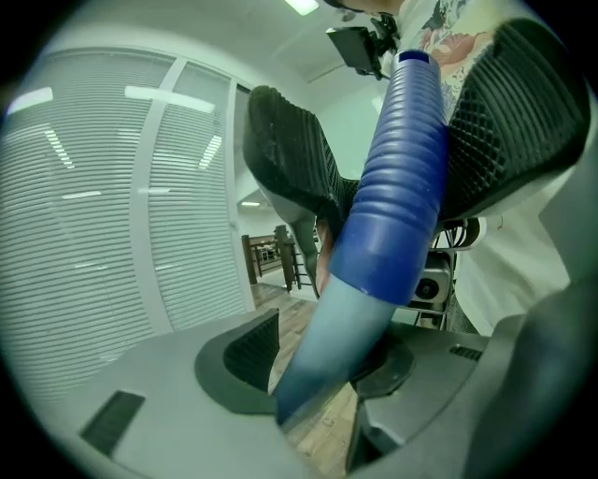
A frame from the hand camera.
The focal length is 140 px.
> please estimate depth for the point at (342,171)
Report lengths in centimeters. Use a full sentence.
The point at (342,171) sits 137.2 cm from the camera.
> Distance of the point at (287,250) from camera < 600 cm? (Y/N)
Y.
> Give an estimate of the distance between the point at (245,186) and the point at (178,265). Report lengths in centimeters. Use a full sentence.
Between the point at (245,186) and the point at (178,265), the distance is 335.3 cm.
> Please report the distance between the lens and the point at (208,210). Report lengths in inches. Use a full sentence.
Relative to the camera, the point at (208,210) sits at a depth of 26.9 in.
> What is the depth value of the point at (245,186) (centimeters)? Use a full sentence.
The point at (245,186) is at a depth of 339.9 cm.
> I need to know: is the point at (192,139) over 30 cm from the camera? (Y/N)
Y.
